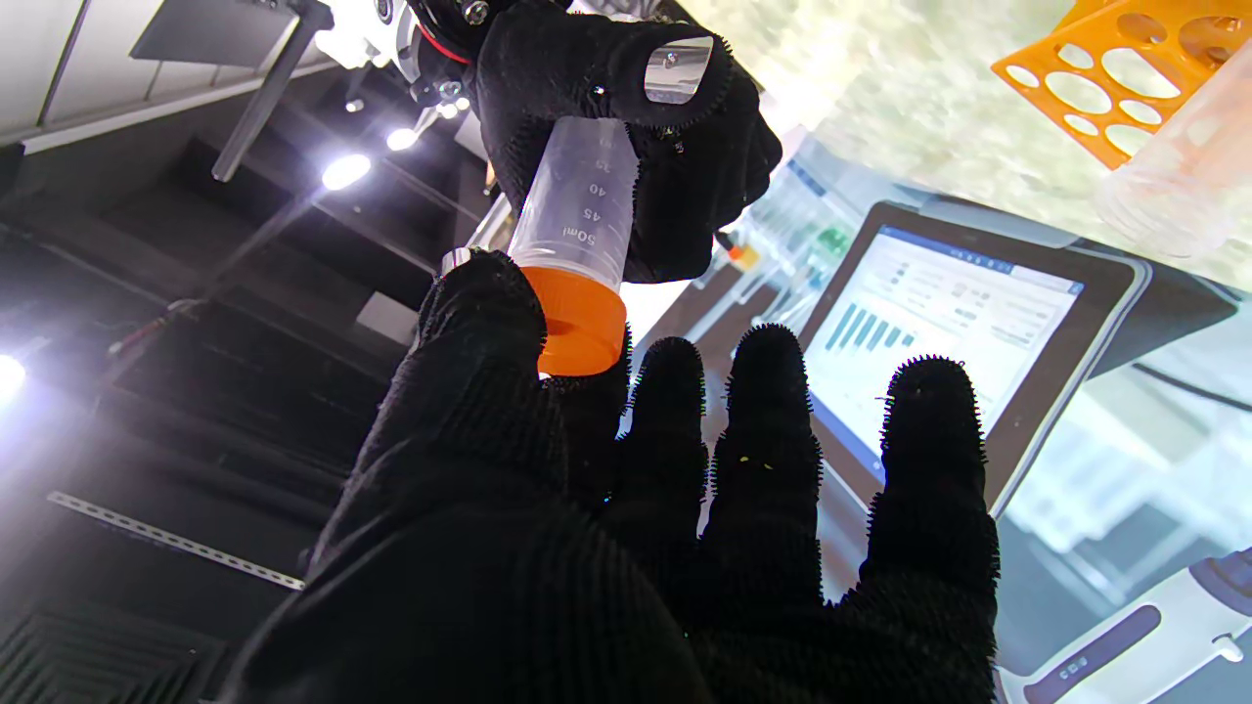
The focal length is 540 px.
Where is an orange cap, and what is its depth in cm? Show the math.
Pixel: (584, 309)
Edges: (571, 273), (587, 375)
Span in the image = √((587 − 571)² + (375 − 273)²) = 103 px
Physical span ≈ 2.6 cm
Depth = focal length × physical span / span in the image = 540 × 2.6 / 103 = 13.6 cm
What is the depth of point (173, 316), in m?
3.163
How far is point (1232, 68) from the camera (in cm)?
13.4
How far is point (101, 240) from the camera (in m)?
3.115
